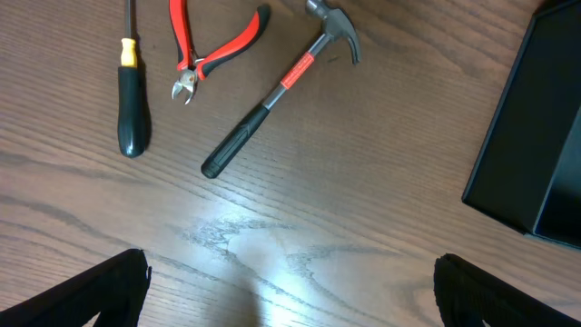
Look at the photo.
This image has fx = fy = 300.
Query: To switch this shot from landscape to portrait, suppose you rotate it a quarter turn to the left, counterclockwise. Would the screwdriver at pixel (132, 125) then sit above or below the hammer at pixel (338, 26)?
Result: below
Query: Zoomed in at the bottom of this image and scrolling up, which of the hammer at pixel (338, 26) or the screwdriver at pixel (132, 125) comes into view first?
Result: the screwdriver
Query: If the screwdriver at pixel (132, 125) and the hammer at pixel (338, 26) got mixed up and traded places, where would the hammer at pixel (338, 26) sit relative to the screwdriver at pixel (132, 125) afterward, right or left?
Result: left
